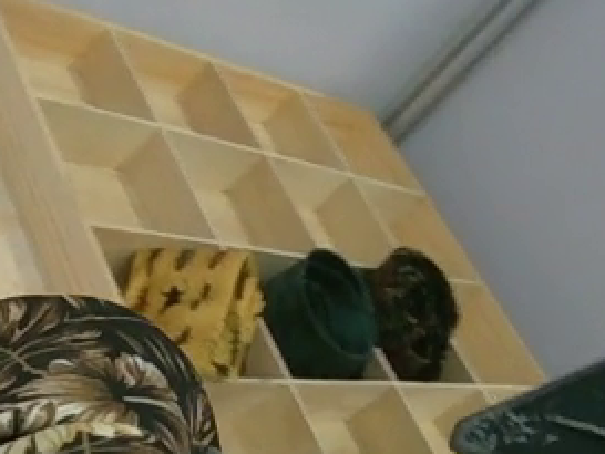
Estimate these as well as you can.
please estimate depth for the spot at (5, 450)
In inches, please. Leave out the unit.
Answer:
4.0
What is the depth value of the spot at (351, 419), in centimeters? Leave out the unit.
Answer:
67.1
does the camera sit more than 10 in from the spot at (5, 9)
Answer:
Yes
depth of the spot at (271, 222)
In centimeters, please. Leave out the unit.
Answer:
74.8
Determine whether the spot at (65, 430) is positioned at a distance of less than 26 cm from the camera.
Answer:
Yes
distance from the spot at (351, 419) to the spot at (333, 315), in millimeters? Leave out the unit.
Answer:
82
